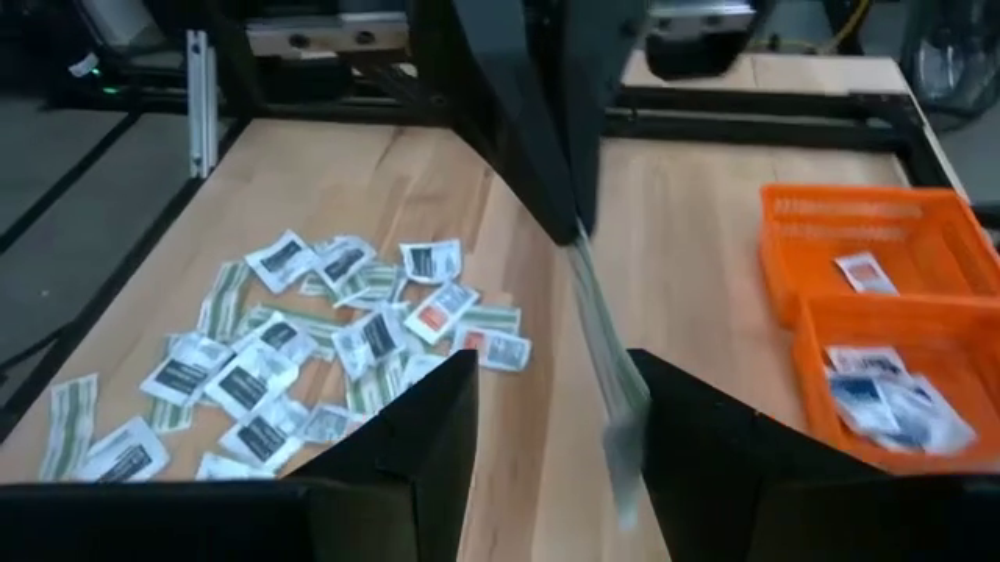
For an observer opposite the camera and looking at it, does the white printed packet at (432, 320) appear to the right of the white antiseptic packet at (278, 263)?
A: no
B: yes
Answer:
A
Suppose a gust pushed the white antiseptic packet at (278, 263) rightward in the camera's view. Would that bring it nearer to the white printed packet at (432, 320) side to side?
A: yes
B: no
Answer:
A
